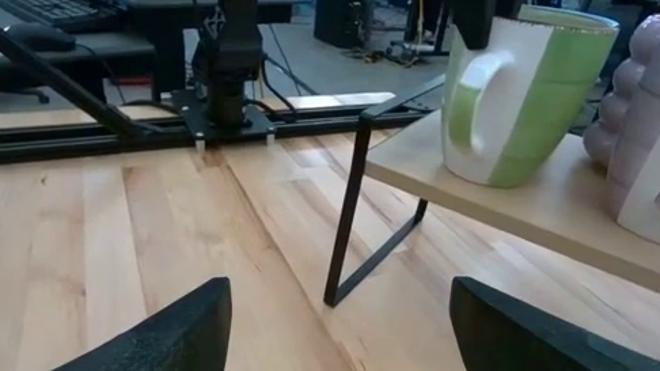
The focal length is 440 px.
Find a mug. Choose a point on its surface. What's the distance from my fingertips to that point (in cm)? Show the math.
Where the fingertips would meet: pixel (347, 292), depth ≈ 10.9 cm
Mug: pixel (520, 83), depth ≈ 24.8 cm
Ahead = object depth - fingertip depth = 24.8 - 10.9 = 13.9 cm
Right of the fingertips ≈ 11.2 cm
Down from the fingertips ≈ -9.5 cm
Distance = sqrt(ahead^2 + right^2 + down^2) = sqrt(13.9^2 + 11.2^2 + (-9.5)^2) = 20.2 cm
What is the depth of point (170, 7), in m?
0.860
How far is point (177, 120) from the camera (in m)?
0.674
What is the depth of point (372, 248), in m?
0.475
